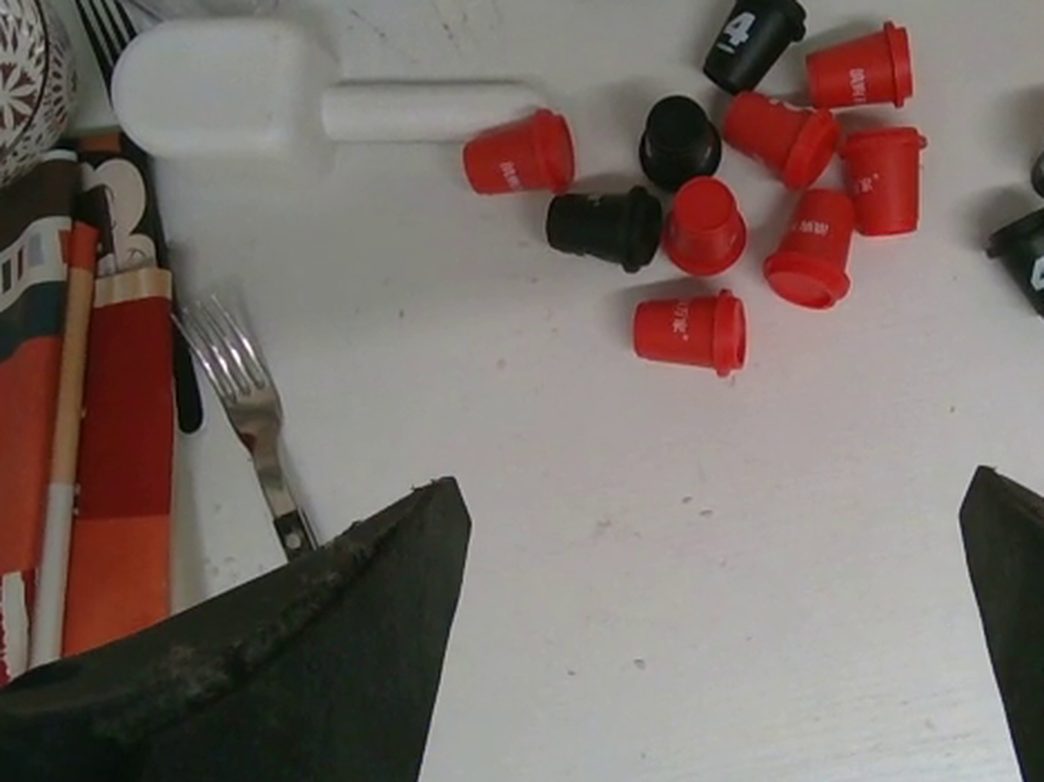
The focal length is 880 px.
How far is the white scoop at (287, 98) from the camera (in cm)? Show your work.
Real size ≈ 15.6 cm
Edges: (116, 73), (486, 128)
Size in the image = sqrt((486 - 116)^2 + (128 - 73)^2) = 374 px
Distance = focal length * real size / size in the image = 880 * 15.6 / 374 = 36.7 cm
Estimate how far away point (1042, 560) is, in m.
0.108
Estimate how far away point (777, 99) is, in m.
0.396
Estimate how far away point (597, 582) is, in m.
0.369
